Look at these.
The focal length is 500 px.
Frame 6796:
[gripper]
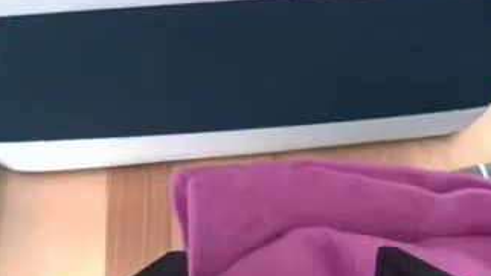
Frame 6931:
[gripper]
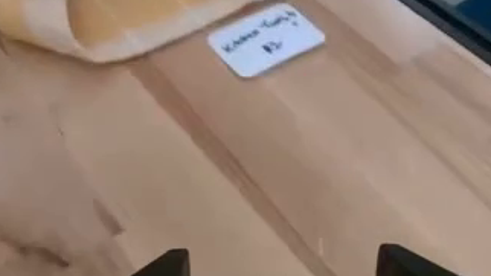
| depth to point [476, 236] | 7.5 inches |
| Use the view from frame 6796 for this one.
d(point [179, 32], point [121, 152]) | 2.9 inches |
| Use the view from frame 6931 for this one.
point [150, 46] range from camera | 9.8 inches |
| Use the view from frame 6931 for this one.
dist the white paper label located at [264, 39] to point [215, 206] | 3.9 inches |
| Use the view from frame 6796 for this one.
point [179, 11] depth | 5.5 inches |
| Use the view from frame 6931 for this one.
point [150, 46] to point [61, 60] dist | 1.7 inches |
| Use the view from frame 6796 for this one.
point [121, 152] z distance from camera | 7.9 inches |
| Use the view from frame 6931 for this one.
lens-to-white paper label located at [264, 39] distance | 10.0 inches |
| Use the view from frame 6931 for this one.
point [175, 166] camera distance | 8.1 inches |
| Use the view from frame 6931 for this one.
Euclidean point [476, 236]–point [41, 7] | 8.5 inches |
